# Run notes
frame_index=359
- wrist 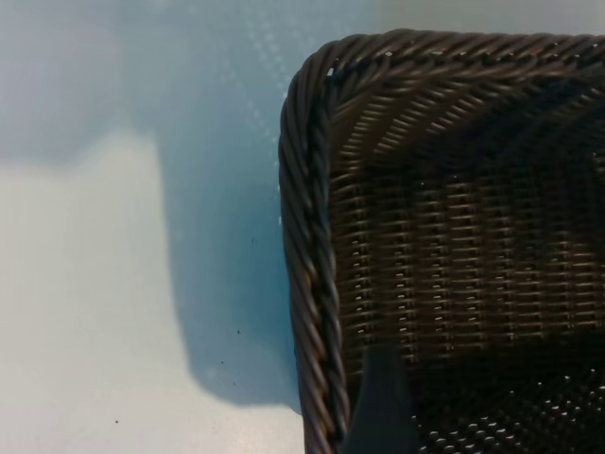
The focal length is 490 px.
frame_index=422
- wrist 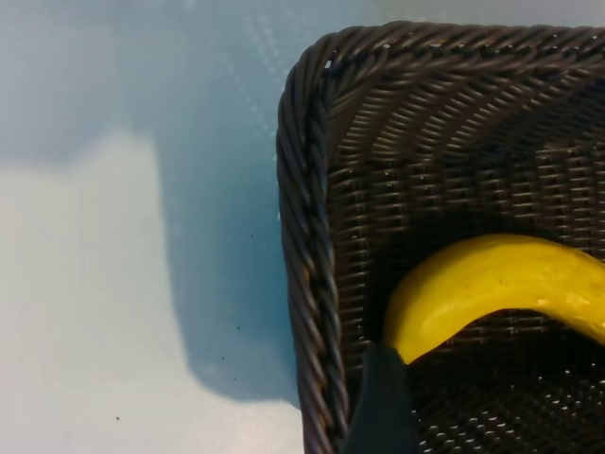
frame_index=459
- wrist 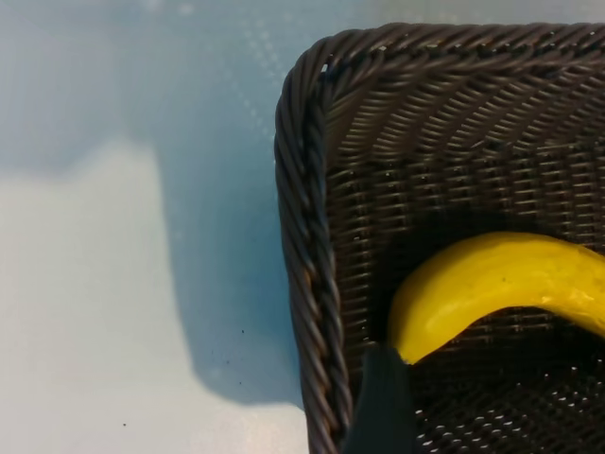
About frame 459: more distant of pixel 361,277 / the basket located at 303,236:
pixel 361,277
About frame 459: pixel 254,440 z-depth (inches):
7
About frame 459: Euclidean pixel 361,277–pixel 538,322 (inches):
3
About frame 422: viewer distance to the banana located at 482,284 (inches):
6
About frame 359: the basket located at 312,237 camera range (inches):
5
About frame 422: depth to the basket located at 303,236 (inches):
5
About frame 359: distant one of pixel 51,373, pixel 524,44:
pixel 51,373
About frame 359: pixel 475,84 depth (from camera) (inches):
5
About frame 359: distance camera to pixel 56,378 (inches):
6
